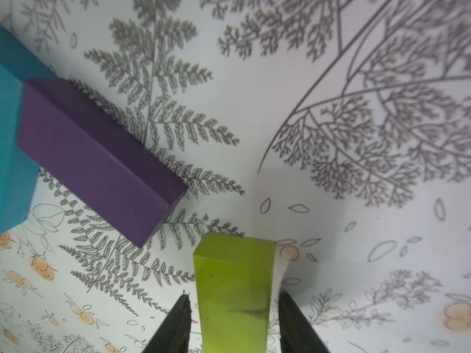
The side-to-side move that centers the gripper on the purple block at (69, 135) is 2.2 in to the left.
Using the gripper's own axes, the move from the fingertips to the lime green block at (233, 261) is 0.0 in to the right, 1.2 in up and 0.2 in back.
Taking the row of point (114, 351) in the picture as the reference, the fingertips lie above it.
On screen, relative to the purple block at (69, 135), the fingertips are lower.
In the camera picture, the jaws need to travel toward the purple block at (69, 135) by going up.
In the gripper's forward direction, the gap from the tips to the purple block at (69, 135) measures 0.3 in.
